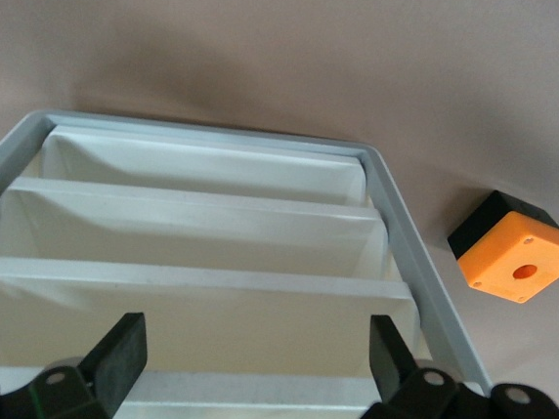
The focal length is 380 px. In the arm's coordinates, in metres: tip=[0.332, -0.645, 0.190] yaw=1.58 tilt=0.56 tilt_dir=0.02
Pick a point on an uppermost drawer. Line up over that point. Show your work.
Uppermost drawer: at (261, 389)
Spot straight below the gripper: (266, 124)
Error right in the image ≈ 0.001 m
Error up in the image ≈ -0.014 m
Image right, in the arm's axes = (cos(yaw), sin(yaw)) = (cos(1.58), sin(1.58)) = (-0.009, 1.000)
Image up, in the arm's axes = (-sin(yaw), cos(yaw)) = (-1.000, -0.009)
Move = error right * image right + error up * image up = 0.001 * (-0.009, 1.000) + (-0.014) * (-1.000, -0.009) = (0.014, 0.001) m
Goal = tip + move = (0.332, -0.645) + (0.014, 0.001) = (0.346, -0.644) m
Distance to move = sqrt(0.014^2 + 0.001^2) = 0.014 m
Lined up already (within 0.02 m)? 0.014 < 0.02, so yes
